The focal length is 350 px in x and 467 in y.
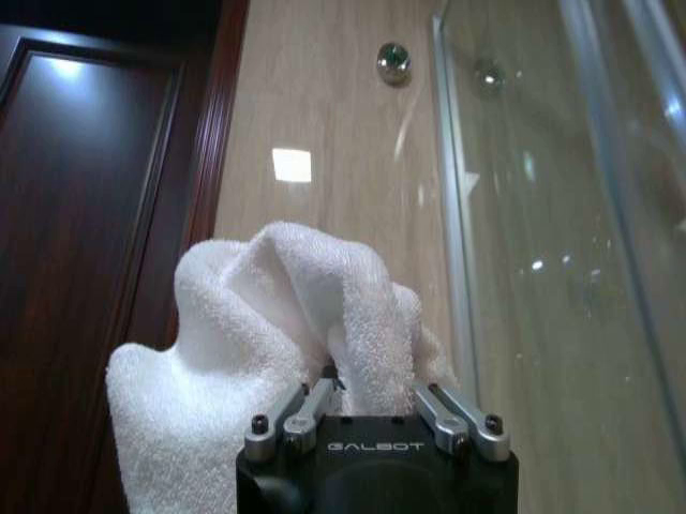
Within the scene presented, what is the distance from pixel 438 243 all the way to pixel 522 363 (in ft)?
0.693

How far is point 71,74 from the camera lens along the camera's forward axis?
780 mm

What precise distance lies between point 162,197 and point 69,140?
23.9 centimetres

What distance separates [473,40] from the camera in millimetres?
824

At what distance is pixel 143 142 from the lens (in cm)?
74.3

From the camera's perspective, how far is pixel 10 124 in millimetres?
739

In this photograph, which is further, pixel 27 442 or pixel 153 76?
pixel 153 76

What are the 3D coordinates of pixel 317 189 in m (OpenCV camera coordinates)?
(-0.054, -0.107, 0.668)

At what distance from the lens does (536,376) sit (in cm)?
57.7

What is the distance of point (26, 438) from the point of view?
1.858 feet

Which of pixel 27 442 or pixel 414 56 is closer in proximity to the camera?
pixel 27 442

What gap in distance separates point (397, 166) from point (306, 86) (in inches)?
9.20

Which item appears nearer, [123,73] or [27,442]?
[27,442]

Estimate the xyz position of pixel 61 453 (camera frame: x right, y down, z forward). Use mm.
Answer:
(-466, 235, 562)

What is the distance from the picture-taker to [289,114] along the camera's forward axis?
2.327 ft

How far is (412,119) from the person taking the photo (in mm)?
729

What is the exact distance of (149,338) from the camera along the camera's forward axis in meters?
0.624

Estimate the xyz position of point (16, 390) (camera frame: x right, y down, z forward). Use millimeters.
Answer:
(-568, 166, 593)

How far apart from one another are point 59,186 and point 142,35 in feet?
1.062

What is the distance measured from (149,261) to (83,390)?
0.199 metres

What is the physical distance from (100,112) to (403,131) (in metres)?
0.666
